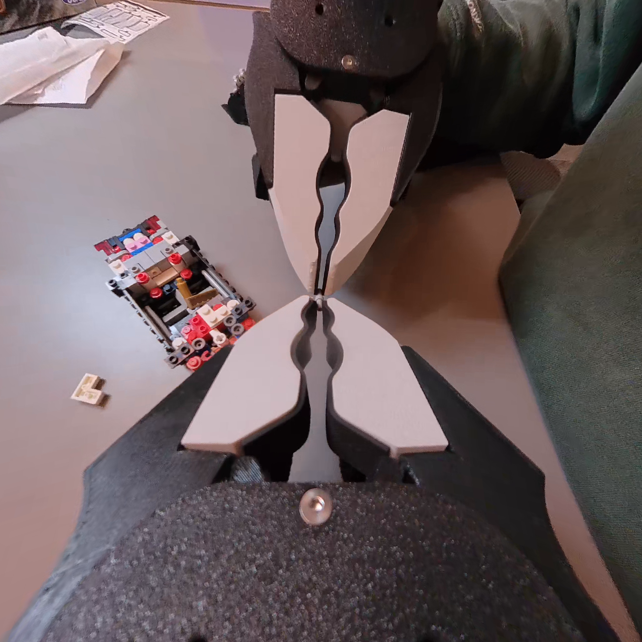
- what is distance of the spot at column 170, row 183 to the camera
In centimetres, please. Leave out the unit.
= 25.7
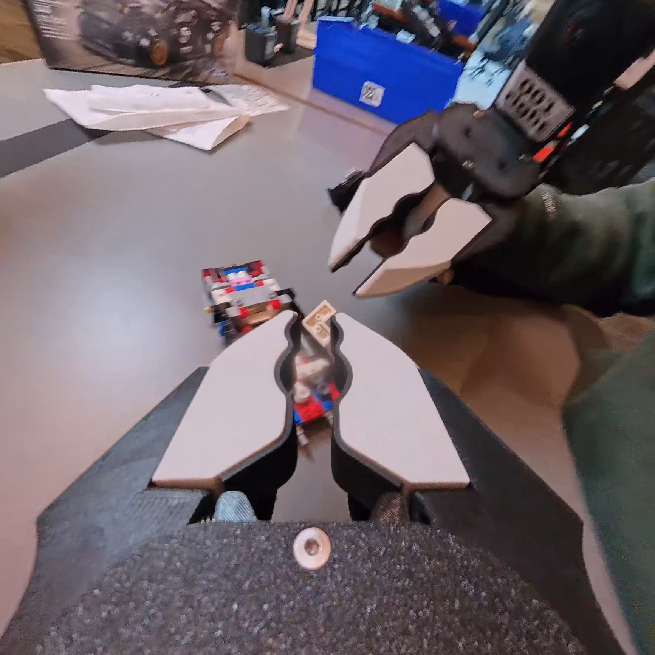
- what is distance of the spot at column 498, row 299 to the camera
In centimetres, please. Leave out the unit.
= 34.7
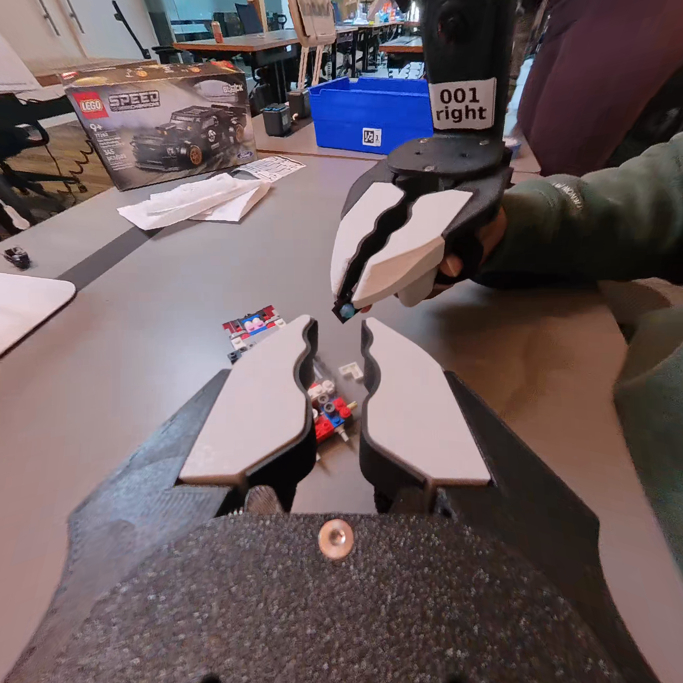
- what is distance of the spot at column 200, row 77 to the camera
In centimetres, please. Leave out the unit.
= 46.2
